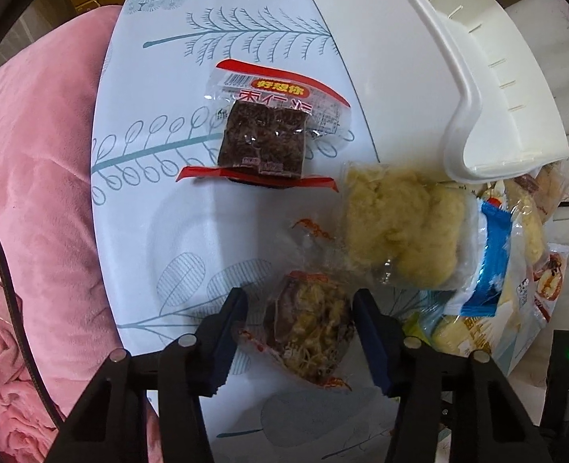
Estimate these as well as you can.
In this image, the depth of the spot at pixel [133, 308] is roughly 11cm.
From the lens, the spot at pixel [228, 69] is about 13cm away.
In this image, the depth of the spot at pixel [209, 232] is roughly 13cm.
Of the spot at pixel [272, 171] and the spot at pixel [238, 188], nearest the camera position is the spot at pixel [272, 171].
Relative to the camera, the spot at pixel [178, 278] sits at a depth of 12cm.
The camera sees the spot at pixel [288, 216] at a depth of 14cm.
